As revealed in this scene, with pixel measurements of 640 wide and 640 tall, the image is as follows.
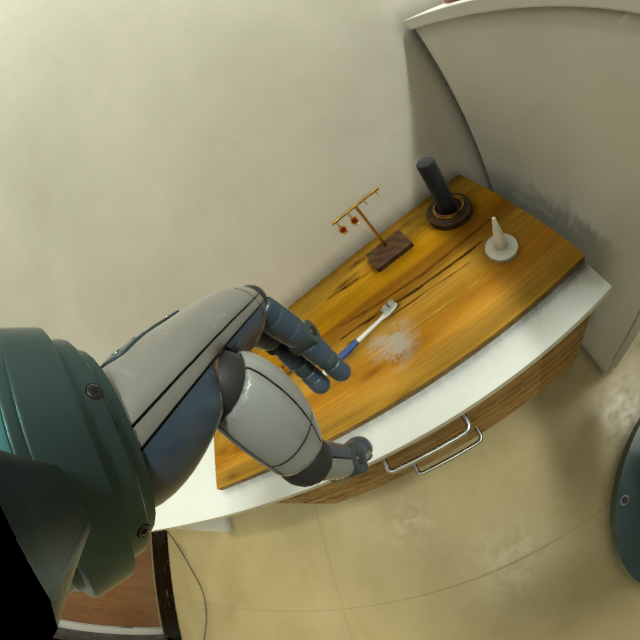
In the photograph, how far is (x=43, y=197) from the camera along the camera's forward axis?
0.340 metres

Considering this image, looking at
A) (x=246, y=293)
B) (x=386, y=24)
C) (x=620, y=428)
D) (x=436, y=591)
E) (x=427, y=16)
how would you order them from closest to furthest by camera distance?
(x=246, y=293), (x=427, y=16), (x=386, y=24), (x=620, y=428), (x=436, y=591)

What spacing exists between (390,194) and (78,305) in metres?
0.783

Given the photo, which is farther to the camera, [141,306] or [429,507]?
[429,507]

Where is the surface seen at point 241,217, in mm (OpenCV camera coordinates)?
(-153, -200, 515)

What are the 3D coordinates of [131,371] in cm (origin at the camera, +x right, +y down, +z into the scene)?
(-4.5, 1.2, 5.6)

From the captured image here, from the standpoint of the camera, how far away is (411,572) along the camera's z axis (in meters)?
0.536

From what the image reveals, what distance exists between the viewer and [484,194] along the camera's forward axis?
464 mm

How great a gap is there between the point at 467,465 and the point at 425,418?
0.431m

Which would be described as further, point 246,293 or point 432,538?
point 432,538

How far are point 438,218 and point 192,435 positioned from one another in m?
0.557

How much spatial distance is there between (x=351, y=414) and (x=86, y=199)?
25.10 inches

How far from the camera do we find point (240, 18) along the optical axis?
0.256 meters

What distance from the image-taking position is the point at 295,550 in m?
0.774

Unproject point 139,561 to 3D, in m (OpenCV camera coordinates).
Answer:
(-1.188, 1.589, 1.109)

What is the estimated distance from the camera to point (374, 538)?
2.163 feet

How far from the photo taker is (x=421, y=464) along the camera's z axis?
60.0cm

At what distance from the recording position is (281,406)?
3.26 inches

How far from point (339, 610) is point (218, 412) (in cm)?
102.0

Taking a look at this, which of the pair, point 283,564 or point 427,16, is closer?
point 427,16

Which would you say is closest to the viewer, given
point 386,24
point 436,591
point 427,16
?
point 427,16

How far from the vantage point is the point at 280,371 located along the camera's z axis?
0.091 metres

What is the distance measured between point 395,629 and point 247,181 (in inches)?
46.76
